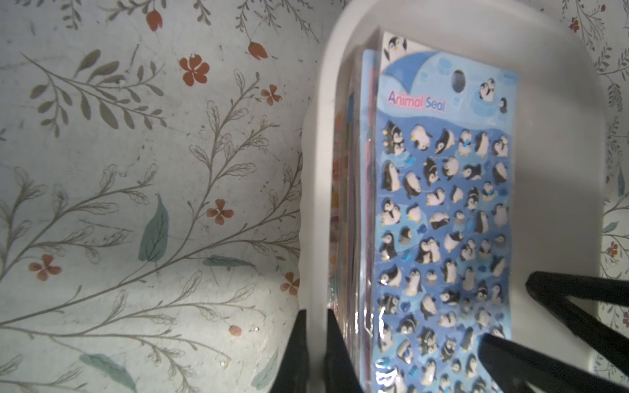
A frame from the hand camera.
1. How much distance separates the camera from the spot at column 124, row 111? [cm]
12.1 cm
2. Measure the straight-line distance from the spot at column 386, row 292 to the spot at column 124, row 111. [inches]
6.4 in
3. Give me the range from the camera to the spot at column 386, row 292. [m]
0.105 m
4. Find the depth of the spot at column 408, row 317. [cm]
10.7 cm
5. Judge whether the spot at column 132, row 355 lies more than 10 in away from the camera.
no
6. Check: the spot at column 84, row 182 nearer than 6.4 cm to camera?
no
